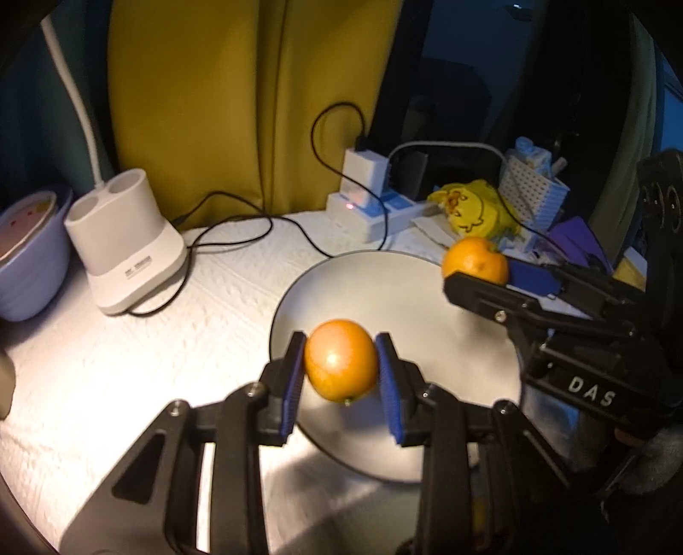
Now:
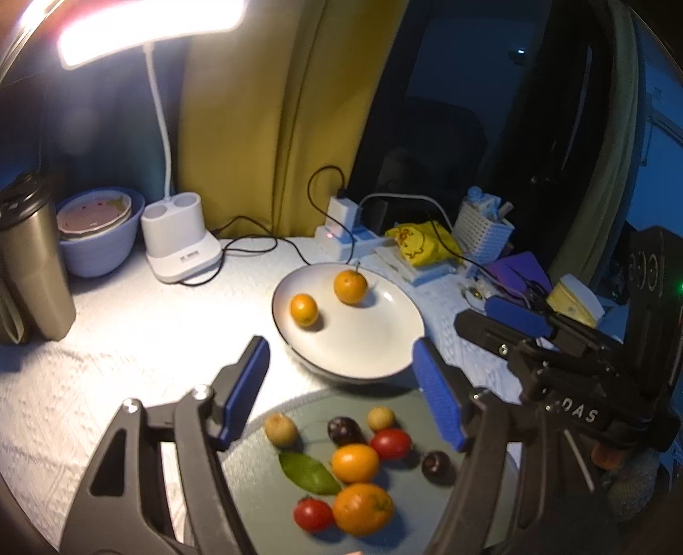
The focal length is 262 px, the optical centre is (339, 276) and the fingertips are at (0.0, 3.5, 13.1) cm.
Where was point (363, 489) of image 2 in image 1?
out of view
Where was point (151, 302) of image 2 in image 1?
[94, 350]
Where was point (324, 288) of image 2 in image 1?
[356, 297]
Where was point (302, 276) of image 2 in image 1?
[322, 279]
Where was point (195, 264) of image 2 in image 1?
[148, 277]
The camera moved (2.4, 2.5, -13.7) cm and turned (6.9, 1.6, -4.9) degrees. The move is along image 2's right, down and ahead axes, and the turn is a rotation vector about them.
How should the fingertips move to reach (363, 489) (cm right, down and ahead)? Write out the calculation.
In image 1: out of view, so can't triangulate
Depth ≈ 13.5 cm
Right of the camera ≈ 1.7 cm
Down from the camera ≈ 14.7 cm
From the fingertips = (right, down, depth) - fingertips = (1.7, 14.7, 13.5) - (0.0, 3.5, 13.1) = (1.7, 11.2, 0.4) cm
Between the fingers? no
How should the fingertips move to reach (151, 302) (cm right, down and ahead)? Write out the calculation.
In image 1: (94, 350)
Lens distortion: too large to triangulate
Depth ≈ 25.0 cm
Right of the camera ≈ -22.2 cm
Down from the camera ≈ 3.2 cm
From the fingertips = (right, down, depth) - fingertips = (-22.2, 3.2, 25.0) - (0.0, 3.5, 13.1) = (-22.2, -0.3, 11.9) cm
Between the fingers? no
